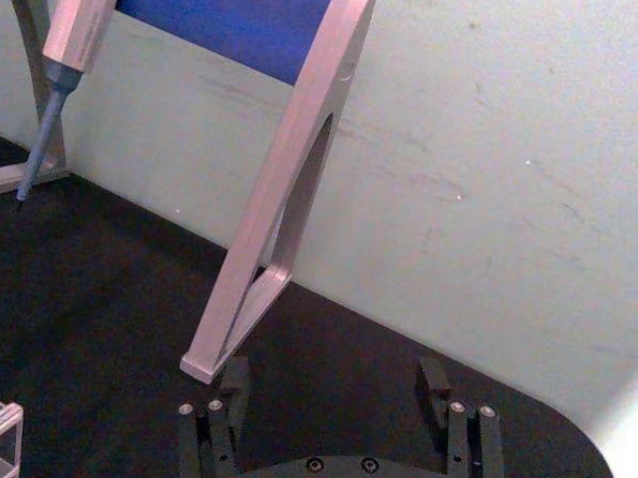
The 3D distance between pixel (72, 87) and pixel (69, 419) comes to 21 cm.
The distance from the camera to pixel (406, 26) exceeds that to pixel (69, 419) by 11 cm.
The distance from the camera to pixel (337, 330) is 40 cm.
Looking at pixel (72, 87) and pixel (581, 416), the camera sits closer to pixel (72, 87).
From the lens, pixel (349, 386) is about 35 cm away.
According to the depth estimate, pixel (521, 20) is 33 cm from the camera.
